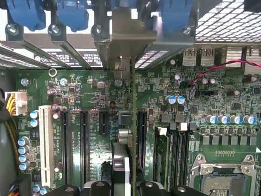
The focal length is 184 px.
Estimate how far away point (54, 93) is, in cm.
19.6
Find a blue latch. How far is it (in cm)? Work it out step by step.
Location: (70, 14)
Edge pixels: (58, 15), (88, 15)
Apparent size = 88 − 58 = 30 px
Actual size ≈ 1.2 cm
Depth = focal length × actual size / apparent size = 184 × 1.2 / 30 = 7.4 cm
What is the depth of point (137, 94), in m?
0.20
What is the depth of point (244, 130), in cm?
20.0
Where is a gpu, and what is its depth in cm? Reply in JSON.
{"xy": [121, 181], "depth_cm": 11.9}
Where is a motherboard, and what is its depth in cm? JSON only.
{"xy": [80, 88], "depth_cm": 19.6}
